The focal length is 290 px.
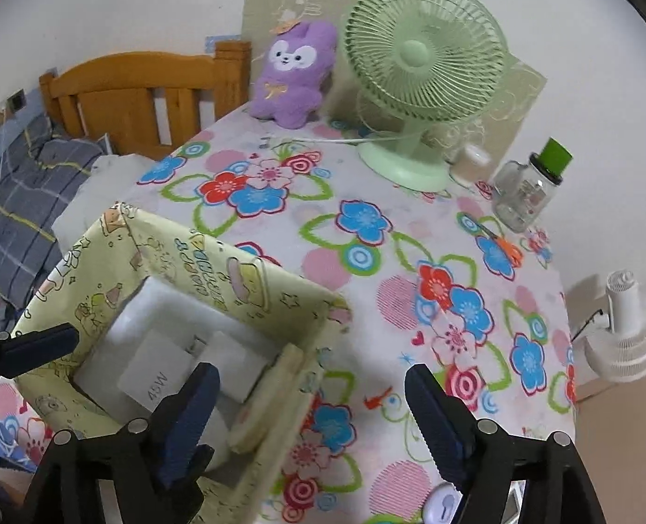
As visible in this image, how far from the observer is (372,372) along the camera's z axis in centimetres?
24.1

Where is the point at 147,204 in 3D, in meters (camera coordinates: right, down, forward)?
(-0.224, -0.080, 0.316)

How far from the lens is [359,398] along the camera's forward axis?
22.4 centimetres

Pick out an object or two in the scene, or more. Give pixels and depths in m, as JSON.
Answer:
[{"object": "cream case", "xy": [267, 406], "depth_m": 0.144}]

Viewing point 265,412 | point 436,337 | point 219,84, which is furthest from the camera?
point 219,84

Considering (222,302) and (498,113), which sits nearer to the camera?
(222,302)

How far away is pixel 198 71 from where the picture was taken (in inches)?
19.26

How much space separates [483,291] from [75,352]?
0.45m

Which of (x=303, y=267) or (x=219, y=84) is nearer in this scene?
(x=303, y=267)

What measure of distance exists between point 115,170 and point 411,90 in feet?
1.79

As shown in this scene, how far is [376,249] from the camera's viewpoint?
333mm

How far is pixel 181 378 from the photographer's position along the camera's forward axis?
0.584 feet

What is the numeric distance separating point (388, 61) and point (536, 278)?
0.39 metres

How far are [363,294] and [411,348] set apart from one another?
0.239 feet

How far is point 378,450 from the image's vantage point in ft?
0.65

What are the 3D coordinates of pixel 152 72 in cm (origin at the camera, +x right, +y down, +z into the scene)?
(-41.0, -48.9, 50.1)

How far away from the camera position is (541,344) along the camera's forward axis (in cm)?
29.9

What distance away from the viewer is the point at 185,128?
0.63 m
